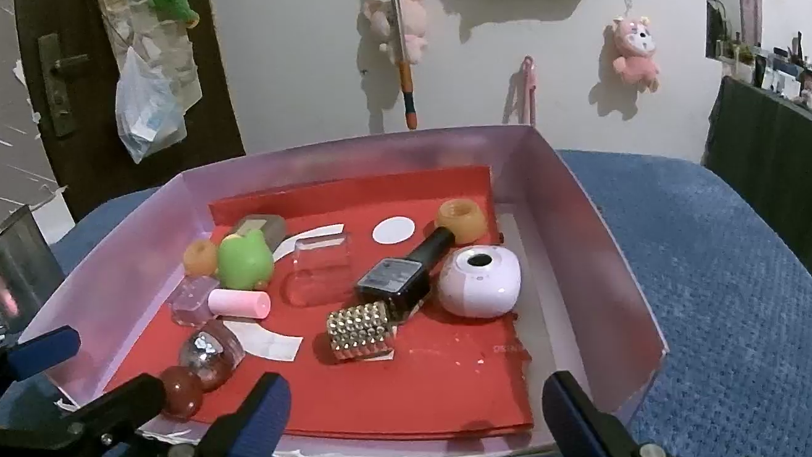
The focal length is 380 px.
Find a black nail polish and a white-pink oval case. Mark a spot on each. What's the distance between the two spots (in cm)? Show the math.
Black nail polish: pixel (405, 273), depth ≈ 20.9 cm
White-pink oval case: pixel (479, 281), depth ≈ 19.0 cm
Difference across the image ≈ 3.8 cm
Depth difference = 20.9 − 19.0 = 1.9 cm
Distance = √(difference across the image² + depth difference²) = √(3.8² + 1.9²) = 4.2 cm
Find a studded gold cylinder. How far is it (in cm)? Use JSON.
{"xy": [357, 332], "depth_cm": 18.0}
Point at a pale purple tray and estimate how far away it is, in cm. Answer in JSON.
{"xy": [569, 212], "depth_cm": 19.0}
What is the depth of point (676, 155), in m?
1.133
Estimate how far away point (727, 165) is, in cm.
97.6
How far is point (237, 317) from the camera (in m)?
0.223
